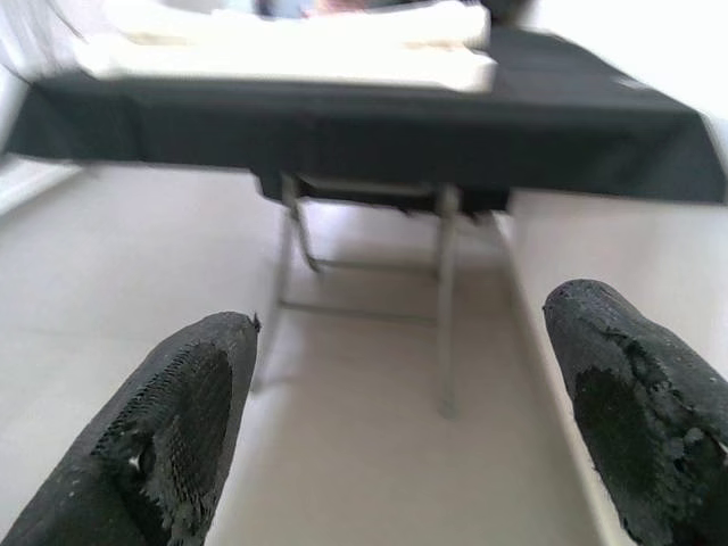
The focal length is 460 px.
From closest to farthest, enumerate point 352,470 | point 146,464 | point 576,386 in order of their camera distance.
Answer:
point 146,464 < point 576,386 < point 352,470

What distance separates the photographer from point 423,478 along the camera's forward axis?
32.83 inches

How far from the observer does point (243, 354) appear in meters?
0.090

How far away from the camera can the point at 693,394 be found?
6.1cm

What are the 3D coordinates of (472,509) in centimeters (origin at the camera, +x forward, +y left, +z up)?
(80.2, -18.8, -42.1)

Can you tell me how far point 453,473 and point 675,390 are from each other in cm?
87.1

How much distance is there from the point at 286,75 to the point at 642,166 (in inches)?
17.80

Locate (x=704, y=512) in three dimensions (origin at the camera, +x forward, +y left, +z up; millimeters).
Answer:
(60, -44, -32)

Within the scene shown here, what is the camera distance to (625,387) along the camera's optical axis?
0.070m

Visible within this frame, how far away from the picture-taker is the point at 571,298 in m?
0.088

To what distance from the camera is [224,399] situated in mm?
81

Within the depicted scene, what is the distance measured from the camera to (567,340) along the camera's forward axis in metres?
0.089

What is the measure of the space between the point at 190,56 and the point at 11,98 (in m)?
0.231

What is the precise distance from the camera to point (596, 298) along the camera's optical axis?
86mm

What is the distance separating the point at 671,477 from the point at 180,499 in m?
0.069

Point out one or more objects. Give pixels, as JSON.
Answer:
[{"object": "table legs", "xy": [445, 296]}]

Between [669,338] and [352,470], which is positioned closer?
[669,338]

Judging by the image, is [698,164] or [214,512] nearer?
[214,512]
